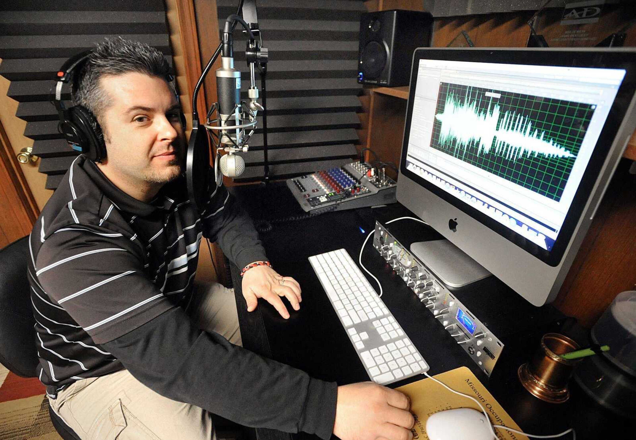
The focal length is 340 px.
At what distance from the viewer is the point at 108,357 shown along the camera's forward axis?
0.88 m

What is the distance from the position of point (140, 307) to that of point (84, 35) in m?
1.21

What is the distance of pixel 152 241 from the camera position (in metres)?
0.87

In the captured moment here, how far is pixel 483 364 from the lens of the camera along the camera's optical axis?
673 millimetres

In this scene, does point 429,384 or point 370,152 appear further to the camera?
point 370,152

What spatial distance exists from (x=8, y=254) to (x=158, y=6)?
103 cm

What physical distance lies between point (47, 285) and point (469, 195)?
0.91m

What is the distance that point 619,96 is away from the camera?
481 mm

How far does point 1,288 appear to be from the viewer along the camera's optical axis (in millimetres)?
792

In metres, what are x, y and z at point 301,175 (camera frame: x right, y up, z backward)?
(-0.08, 0.22, -1.69)

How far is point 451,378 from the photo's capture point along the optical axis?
66 centimetres

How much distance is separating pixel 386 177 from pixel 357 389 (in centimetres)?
91

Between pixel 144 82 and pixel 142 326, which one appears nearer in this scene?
pixel 142 326

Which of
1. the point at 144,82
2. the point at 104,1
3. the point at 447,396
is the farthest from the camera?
the point at 104,1

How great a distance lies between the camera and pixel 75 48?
4.21 ft

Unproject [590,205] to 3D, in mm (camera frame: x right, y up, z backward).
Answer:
(437, 23, -541)

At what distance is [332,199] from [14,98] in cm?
131

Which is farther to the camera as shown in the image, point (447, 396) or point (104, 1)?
point (104, 1)

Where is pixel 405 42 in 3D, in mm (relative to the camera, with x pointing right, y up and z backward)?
(319, 645, -1228)

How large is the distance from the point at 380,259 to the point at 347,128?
876mm

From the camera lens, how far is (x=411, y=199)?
39.4 inches

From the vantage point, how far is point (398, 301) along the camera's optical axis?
2.79 feet

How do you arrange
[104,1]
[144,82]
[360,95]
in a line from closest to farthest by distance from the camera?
[144,82] → [104,1] → [360,95]
